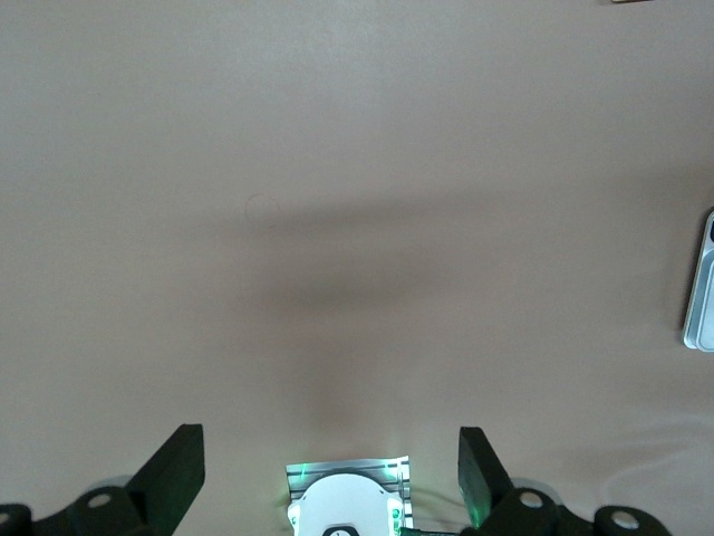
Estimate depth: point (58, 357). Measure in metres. around 0.603 m
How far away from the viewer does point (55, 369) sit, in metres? around 0.609 m
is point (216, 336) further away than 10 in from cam yes
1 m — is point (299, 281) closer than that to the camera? yes
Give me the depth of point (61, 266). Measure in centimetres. around 55.3 cm
